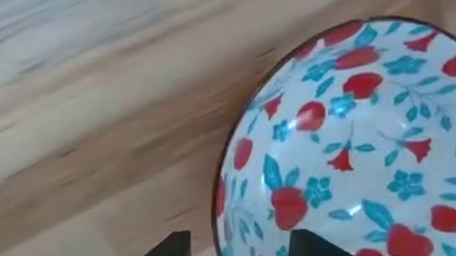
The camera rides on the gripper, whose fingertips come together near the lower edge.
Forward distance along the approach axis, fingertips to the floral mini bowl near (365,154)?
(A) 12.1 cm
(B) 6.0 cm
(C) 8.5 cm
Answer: C
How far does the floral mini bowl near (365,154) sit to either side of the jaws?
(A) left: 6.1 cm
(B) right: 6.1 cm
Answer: B
